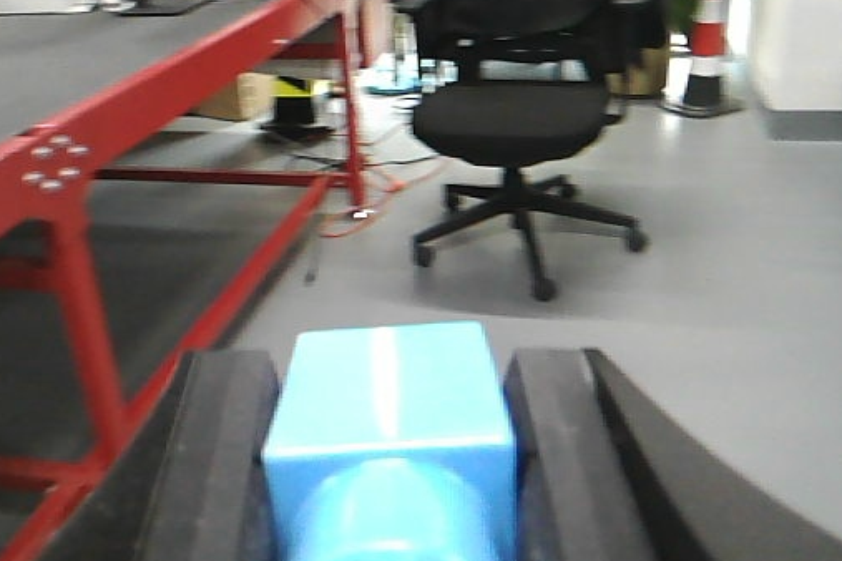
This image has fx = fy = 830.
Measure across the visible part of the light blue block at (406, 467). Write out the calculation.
Physical span ≈ 2.7 cm
Endpoints: (266, 467), (515, 467)
Span in pixels = 515 − 266 = 249 px
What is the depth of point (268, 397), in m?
0.10
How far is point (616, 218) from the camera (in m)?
2.20
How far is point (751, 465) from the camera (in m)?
1.50
